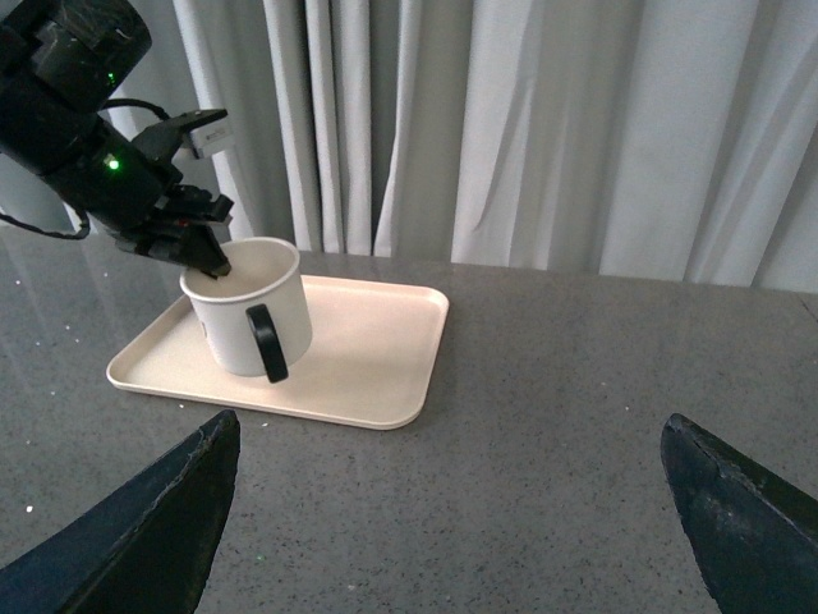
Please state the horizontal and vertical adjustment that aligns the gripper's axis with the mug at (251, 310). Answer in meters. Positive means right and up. [-0.132, -0.127]
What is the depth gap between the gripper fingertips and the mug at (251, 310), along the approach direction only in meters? 0.268
